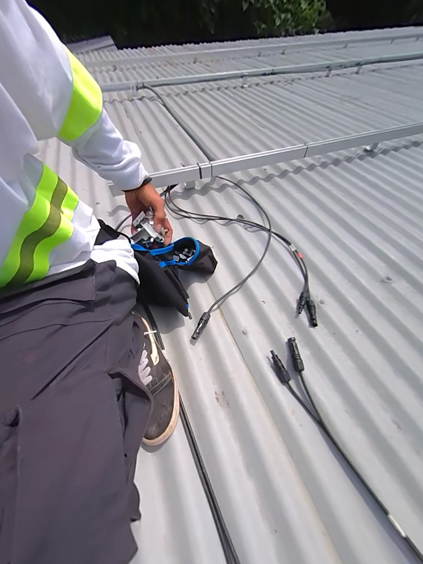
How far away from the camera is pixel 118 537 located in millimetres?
123

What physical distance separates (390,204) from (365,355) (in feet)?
2.22

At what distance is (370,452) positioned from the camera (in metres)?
0.39

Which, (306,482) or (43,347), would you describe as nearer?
(43,347)

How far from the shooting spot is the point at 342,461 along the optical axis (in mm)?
388

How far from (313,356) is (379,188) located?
835 mm

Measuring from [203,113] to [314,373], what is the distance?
1.70 meters

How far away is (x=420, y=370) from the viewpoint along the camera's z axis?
48.0 centimetres

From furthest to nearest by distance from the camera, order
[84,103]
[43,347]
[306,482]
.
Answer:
[306,482] > [84,103] > [43,347]

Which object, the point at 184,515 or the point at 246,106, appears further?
the point at 246,106

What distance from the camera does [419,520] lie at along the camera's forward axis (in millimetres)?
340

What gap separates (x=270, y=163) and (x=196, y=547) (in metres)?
1.15

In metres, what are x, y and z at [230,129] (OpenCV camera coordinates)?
(0.113, -0.923, 1.320)

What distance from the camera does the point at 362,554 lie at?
1.052 ft

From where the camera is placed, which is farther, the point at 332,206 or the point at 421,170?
the point at 421,170

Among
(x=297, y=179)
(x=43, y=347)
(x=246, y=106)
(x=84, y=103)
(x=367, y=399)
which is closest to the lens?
(x=43, y=347)

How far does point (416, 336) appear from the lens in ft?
1.74

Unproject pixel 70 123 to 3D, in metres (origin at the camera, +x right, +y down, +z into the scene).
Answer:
(-0.213, -0.239, 0.330)

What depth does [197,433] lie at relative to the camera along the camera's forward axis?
1.371ft

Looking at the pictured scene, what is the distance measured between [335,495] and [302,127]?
1740 millimetres

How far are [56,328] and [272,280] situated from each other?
0.55 meters

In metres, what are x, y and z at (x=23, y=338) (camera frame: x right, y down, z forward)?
(-0.145, 0.043, 0.168)

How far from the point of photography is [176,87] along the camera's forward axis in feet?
5.86
